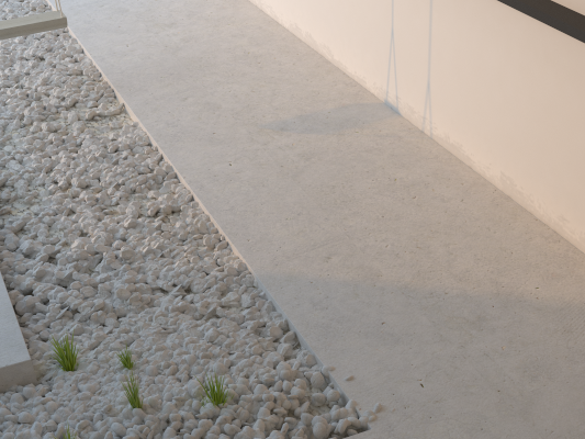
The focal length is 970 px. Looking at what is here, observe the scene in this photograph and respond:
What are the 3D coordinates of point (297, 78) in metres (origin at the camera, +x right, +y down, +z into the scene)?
(0.03, -0.69, 5.03)

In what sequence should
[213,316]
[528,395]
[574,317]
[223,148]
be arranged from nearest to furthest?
[528,395] < [574,317] < [213,316] < [223,148]

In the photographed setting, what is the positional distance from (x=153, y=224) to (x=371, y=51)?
1467 mm

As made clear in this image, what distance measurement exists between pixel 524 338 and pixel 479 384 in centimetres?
28

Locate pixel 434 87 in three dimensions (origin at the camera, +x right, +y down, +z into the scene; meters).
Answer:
(0.59, -0.54, 4.22)

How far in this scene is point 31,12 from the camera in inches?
249

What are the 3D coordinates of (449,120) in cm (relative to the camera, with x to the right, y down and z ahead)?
(65, -40, 415)

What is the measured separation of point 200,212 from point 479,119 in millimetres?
1157

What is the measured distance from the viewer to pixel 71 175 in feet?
14.0

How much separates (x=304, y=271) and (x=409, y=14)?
1402 millimetres

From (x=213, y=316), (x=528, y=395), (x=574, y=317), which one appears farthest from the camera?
(x=213, y=316)

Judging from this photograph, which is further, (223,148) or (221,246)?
(223,148)

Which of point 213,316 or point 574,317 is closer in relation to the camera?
point 574,317

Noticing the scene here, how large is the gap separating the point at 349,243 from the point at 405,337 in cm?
62

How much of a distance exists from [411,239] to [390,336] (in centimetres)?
61

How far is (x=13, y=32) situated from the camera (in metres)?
4.76

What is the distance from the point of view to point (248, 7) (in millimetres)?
6064

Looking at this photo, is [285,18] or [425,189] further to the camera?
[285,18]

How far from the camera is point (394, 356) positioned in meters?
2.98

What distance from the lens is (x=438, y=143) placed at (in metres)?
4.28

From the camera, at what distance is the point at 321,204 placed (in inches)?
152

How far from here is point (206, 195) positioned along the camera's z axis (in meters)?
3.99

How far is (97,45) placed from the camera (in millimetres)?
5645
